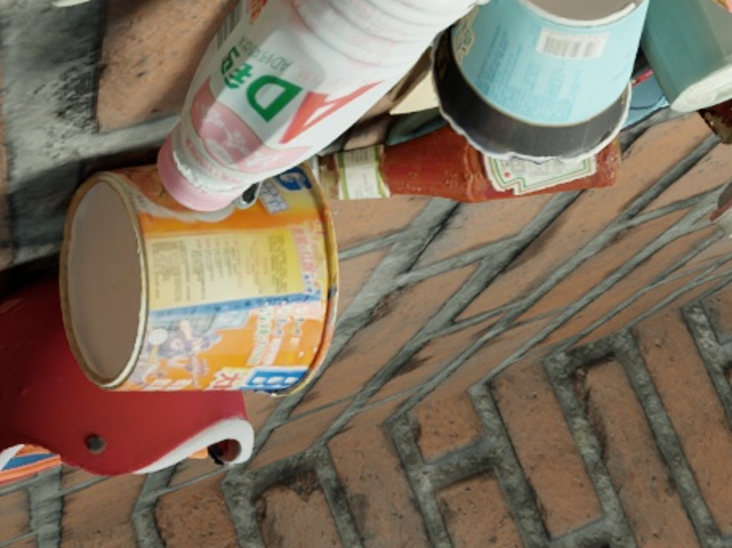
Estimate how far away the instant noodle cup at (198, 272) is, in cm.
83.9
